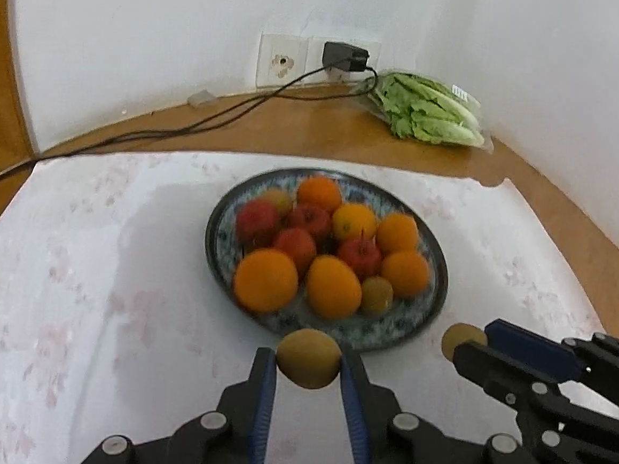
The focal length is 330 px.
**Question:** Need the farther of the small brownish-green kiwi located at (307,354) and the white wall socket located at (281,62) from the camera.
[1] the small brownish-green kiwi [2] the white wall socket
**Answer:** 2

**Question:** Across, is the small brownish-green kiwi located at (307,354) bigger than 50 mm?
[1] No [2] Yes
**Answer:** 1

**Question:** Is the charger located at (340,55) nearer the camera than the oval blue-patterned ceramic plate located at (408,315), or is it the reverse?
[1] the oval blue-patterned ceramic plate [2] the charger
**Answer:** 1

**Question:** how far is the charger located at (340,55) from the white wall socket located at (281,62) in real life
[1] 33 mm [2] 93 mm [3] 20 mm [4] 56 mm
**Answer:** 2

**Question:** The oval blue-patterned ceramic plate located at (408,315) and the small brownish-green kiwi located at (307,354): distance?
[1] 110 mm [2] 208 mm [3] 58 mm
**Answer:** 1

